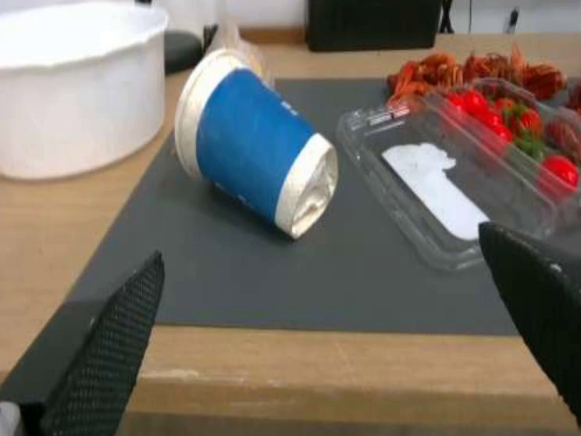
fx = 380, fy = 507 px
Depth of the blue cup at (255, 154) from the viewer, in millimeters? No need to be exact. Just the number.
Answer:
274
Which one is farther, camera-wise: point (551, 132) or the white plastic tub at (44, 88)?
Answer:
point (551, 132)
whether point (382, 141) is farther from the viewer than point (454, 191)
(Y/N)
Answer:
Y
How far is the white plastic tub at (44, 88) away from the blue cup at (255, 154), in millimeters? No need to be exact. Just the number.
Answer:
192
